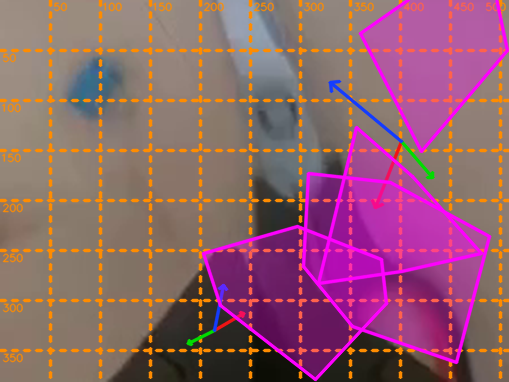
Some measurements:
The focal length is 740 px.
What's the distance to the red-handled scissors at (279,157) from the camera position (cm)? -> Approx. 20.6 cm.
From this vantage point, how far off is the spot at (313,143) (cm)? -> Approx. 20.6 cm.
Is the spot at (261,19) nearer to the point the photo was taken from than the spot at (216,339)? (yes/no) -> No.
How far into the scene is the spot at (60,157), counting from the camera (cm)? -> Approx. 20.6 cm.
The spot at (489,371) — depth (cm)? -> Approx. 21.2 cm.
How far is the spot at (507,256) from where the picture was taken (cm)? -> Approx. 20.9 cm.
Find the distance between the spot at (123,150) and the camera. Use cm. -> Approx. 20.6 cm.
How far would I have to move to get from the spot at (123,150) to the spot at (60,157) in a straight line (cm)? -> Approx. 1.8 cm.
